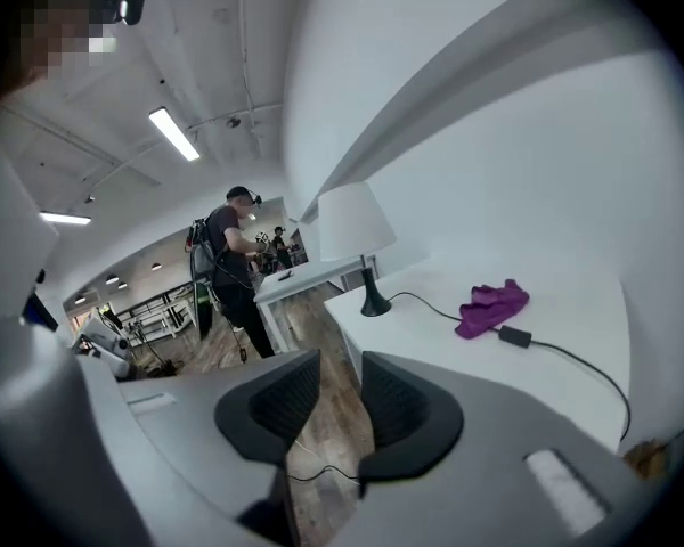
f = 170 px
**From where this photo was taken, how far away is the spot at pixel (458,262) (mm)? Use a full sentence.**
The z-distance from the camera to the spot at pixel (458,262) is 651 mm.

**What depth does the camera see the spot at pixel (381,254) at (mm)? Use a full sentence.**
From the viewpoint of this photo, the spot at pixel (381,254) is 1287 mm away.

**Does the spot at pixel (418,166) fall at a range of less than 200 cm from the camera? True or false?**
True.

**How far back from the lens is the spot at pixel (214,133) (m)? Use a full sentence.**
From the lens, the spot at pixel (214,133) is about 1.888 m away.

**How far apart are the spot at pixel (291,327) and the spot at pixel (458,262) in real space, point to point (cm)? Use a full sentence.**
The direct distance between the spot at pixel (291,327) and the spot at pixel (458,262) works out to 202.9 cm.

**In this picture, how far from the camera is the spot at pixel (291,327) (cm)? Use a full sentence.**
The spot at pixel (291,327) has a depth from the camera of 214.1 cm.

